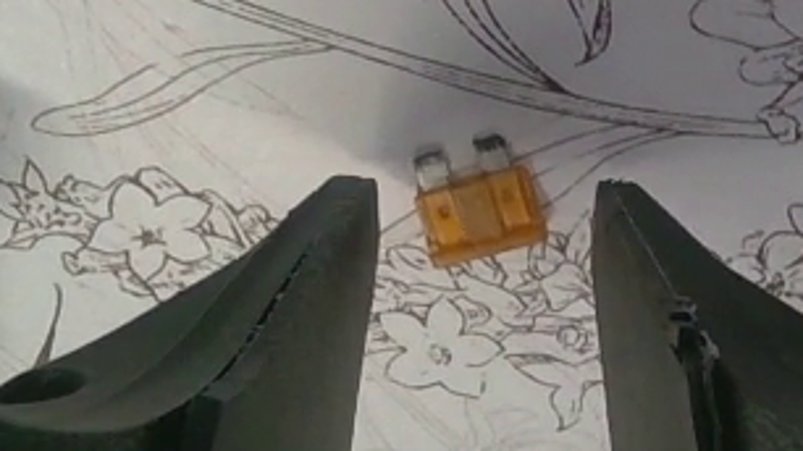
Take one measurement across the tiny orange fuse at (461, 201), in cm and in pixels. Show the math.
True size ≈ 1.9 cm
Edges: (418, 213), (535, 182)
Apparent size = √((535 − 418)² + (213 − 182)²) = 121 px
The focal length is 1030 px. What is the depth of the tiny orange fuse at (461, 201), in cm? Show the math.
Depth = focal length × true size / apparent size = 1030 × 1.9 / 121 = 16.2 cm
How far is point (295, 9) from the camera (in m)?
0.149
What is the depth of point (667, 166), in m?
0.162
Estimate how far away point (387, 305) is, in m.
0.172
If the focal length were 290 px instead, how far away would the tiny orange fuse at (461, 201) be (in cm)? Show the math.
Depth = focal length × true size / apparent size = 290 × 1.9 / 121 = 4.6 cm
